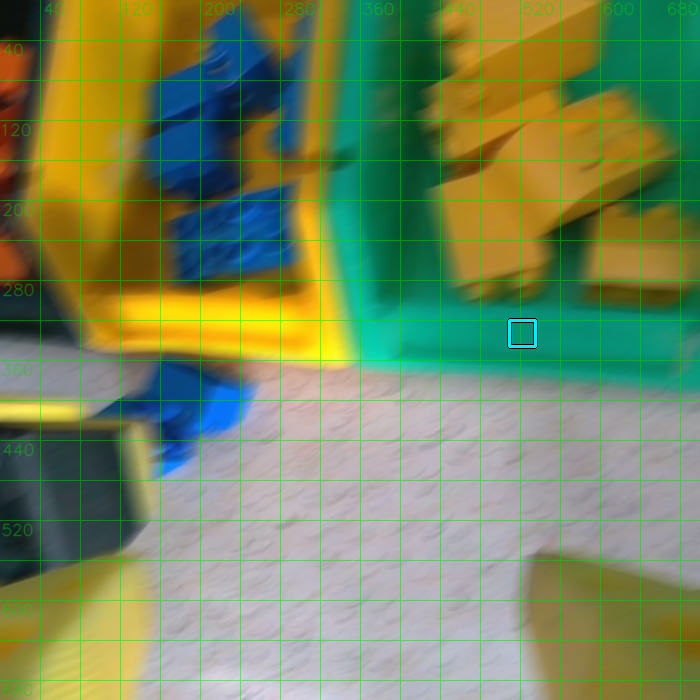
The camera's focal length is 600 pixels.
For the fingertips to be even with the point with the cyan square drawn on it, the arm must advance 11 cm.
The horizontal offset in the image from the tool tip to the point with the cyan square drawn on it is 6 cm to the right.
